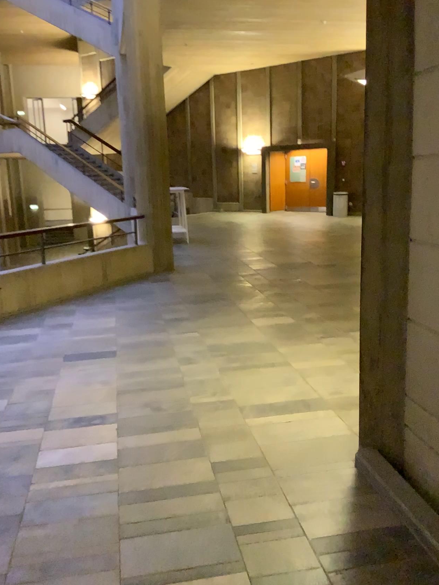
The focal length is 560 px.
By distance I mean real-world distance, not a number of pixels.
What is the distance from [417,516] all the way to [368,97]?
1945 millimetres

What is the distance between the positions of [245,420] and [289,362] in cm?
108

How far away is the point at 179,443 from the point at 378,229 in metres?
1.67

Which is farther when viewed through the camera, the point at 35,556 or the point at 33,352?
the point at 33,352

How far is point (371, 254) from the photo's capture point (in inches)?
115

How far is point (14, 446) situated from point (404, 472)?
2216mm

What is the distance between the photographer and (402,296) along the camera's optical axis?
2841mm

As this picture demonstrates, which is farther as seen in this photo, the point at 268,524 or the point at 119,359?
the point at 119,359

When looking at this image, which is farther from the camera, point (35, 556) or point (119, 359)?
point (119, 359)

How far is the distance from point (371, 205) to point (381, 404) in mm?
1068

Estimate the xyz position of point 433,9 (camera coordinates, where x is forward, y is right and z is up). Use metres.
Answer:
(2.33, 0.91, 1.21)

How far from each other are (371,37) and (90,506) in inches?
104

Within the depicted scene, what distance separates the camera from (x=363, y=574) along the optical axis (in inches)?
88.2

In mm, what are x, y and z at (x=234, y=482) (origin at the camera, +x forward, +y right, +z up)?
(2894, 78, -975)

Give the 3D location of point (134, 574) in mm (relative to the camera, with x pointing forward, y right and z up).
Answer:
(2284, -339, -1133)

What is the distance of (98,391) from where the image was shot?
162 inches

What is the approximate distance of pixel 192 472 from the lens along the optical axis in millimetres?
3004

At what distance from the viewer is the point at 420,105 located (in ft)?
8.27

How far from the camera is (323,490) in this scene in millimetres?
2797

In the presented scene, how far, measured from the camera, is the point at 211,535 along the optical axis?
2.50 m

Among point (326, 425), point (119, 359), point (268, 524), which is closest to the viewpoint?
point (268, 524)

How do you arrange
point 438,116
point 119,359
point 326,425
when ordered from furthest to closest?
1. point 119,359
2. point 326,425
3. point 438,116

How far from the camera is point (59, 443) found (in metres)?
3.35
